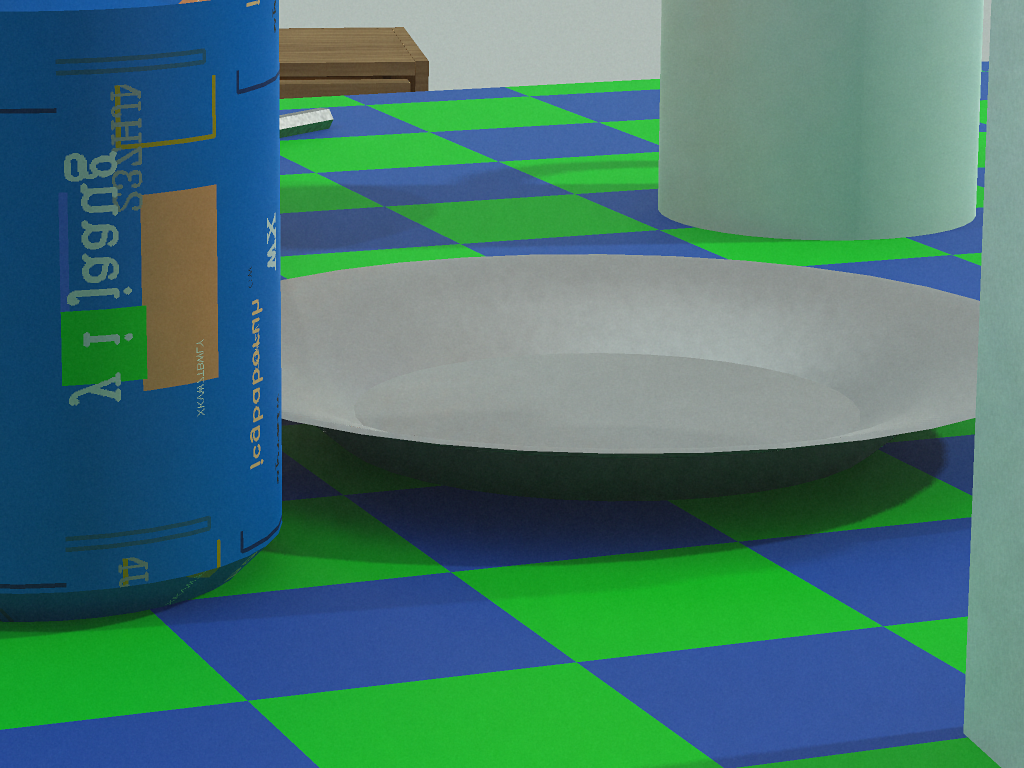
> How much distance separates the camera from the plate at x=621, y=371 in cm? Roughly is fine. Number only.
66
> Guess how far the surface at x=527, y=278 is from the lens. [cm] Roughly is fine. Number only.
70
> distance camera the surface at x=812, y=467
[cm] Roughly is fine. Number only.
60
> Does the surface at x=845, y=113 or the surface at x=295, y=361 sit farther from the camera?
surface at x=845, y=113
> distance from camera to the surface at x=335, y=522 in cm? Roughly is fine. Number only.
58
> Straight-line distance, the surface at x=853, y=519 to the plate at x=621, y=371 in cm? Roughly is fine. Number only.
9
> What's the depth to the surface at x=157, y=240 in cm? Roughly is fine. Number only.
51
